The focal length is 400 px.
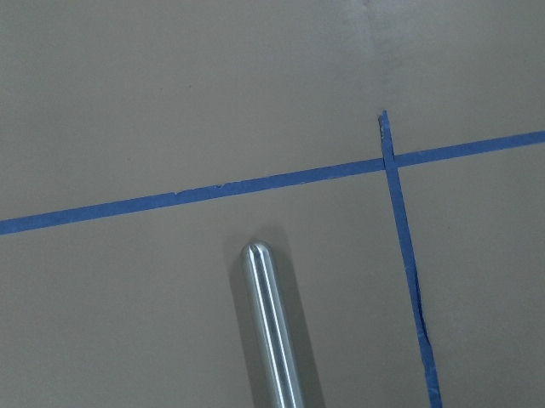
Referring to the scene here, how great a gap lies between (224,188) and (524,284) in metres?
0.252

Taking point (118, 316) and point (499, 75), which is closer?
point (118, 316)

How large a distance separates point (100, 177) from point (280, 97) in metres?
0.146

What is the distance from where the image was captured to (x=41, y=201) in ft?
0.919

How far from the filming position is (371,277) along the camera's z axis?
30.5 cm

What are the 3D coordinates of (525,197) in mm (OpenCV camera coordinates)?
(207, -7, 323)

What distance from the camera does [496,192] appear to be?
0.320 meters

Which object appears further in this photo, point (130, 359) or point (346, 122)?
point (346, 122)

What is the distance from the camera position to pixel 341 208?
12.01 inches

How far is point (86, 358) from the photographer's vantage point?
0.278 metres

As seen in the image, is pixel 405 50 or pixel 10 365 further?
pixel 405 50

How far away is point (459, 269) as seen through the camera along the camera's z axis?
313mm

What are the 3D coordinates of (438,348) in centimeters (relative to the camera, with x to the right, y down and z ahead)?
(12.8, 11.0, 30.8)

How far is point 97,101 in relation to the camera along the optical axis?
0.288m

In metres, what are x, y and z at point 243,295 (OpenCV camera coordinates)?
(-0.021, 0.066, 0.293)

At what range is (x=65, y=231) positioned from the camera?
11.07 inches

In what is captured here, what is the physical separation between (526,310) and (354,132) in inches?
7.87

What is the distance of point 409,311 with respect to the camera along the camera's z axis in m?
0.307

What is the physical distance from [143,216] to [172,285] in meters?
0.054

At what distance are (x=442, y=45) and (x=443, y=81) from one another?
30 mm

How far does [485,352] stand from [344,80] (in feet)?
0.794
